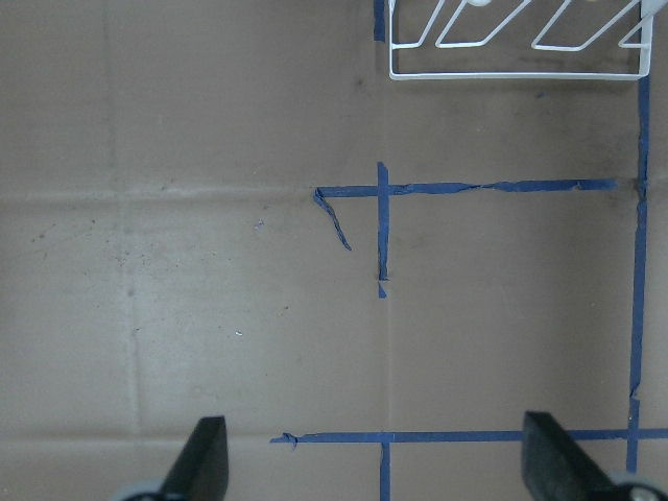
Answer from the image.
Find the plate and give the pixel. No plate in view.
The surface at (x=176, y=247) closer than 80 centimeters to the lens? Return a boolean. True
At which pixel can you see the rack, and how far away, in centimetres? (x=510, y=74), 44.0 centimeters
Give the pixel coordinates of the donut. No donut in this image.
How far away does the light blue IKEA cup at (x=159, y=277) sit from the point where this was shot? No light blue IKEA cup in this image.
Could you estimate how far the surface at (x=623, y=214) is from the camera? 45.1 centimeters.
